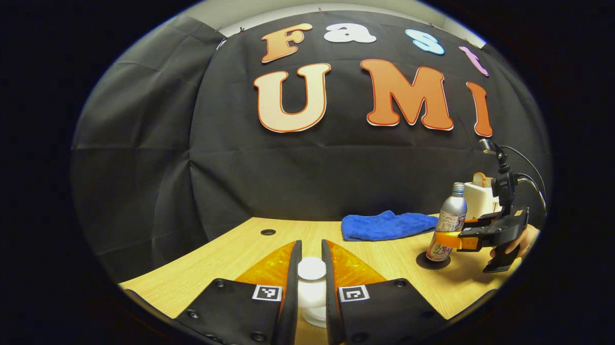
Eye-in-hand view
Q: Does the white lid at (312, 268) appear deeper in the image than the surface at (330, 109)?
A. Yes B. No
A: B
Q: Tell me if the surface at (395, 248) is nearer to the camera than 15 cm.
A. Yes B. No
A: B
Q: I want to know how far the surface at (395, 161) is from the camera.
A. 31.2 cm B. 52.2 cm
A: B
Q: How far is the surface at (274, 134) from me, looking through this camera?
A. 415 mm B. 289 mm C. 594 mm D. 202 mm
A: C
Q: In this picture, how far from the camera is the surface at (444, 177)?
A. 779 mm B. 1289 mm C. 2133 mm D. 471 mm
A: D
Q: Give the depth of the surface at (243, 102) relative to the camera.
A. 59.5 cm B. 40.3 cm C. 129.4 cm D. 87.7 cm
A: A
